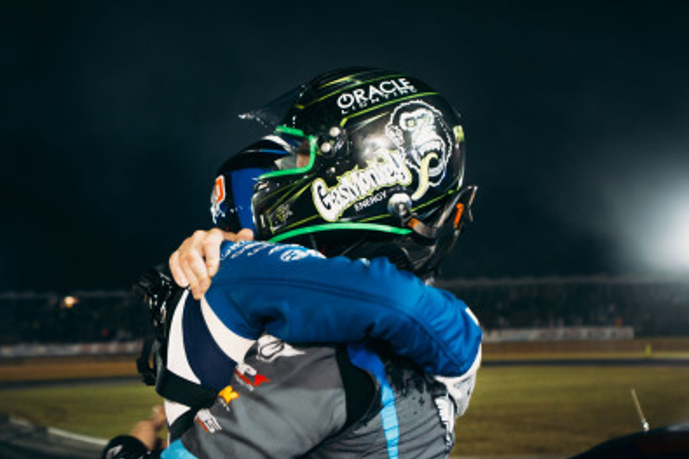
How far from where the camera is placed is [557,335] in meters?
48.1

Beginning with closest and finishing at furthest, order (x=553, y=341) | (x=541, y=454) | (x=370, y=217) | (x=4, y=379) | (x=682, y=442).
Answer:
(x=370, y=217), (x=682, y=442), (x=541, y=454), (x=4, y=379), (x=553, y=341)

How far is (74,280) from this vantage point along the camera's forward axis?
2920 inches

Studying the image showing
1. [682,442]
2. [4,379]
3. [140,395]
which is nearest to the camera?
[682,442]

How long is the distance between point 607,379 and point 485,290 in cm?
3960

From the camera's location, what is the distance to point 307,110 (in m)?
2.02

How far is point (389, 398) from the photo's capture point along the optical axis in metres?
1.59

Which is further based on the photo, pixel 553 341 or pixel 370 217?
pixel 553 341

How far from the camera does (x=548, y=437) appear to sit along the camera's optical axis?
45.0 feet

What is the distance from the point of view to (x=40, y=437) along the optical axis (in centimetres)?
1440

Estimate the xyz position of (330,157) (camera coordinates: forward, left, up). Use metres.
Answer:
(1.92, 0.03, 0.15)

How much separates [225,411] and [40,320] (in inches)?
2158

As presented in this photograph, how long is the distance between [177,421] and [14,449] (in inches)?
501

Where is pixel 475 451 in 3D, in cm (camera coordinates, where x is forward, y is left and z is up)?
(1233, -179, -305)

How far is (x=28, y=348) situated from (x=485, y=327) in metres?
24.2

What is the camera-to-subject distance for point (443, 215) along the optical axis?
189cm

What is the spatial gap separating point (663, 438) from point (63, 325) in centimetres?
5235

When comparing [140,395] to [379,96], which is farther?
[140,395]

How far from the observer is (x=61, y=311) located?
5467 centimetres

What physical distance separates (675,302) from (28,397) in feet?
164

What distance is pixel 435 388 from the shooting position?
1700 millimetres

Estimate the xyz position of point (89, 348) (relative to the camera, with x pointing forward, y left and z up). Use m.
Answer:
(44.99, 13.17, -6.14)

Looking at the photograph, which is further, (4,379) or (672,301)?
(672,301)
